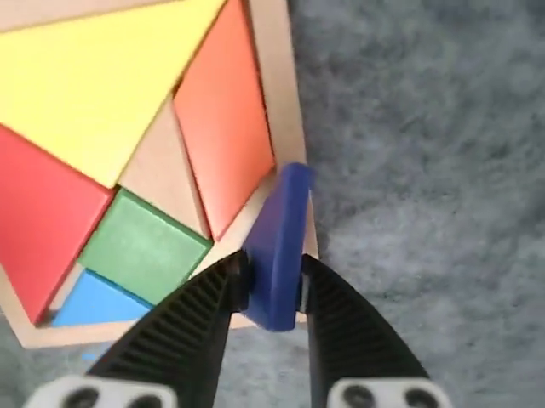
How far back from the lens is point (457, 104) in centimeters? Answer: 11.7 cm.
Need to know the nearer one: point (292, 364) or point (124, 246). Answer: Point (124, 246).
please estimate depth for point (247, 193)
(in centimeters) Answer: 12.3 cm.
